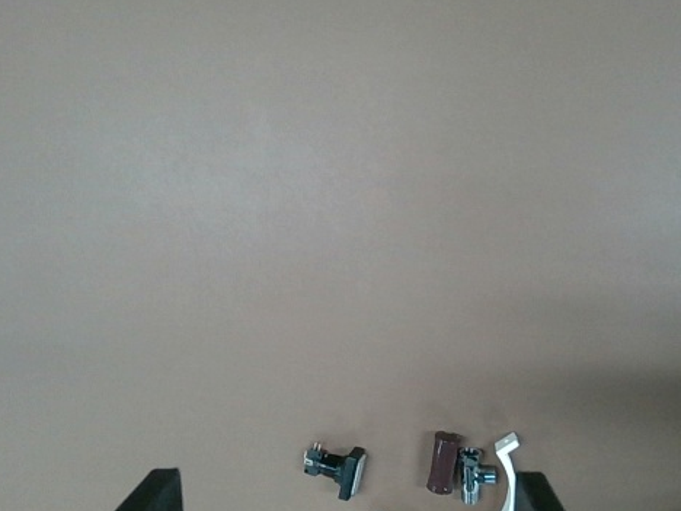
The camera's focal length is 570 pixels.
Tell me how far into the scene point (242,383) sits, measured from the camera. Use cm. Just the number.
63.2
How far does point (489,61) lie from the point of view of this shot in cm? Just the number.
58.2
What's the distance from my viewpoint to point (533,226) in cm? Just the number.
58.3
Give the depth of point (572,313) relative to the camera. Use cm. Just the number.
58.1
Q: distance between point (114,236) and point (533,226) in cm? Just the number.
45.6
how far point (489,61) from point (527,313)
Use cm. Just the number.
26.5
